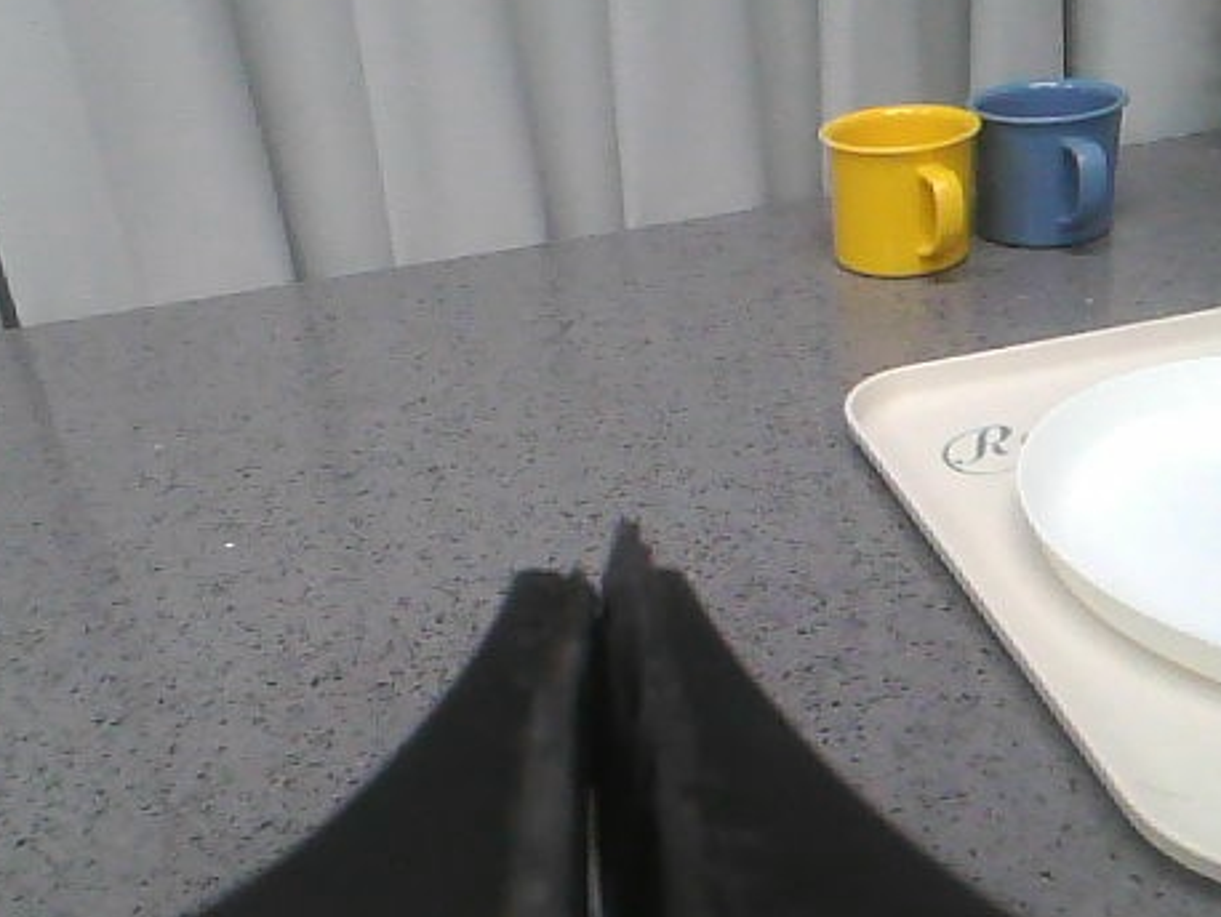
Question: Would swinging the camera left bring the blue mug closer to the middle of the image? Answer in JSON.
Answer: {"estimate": "no"}

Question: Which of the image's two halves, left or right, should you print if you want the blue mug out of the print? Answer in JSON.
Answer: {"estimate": "left"}

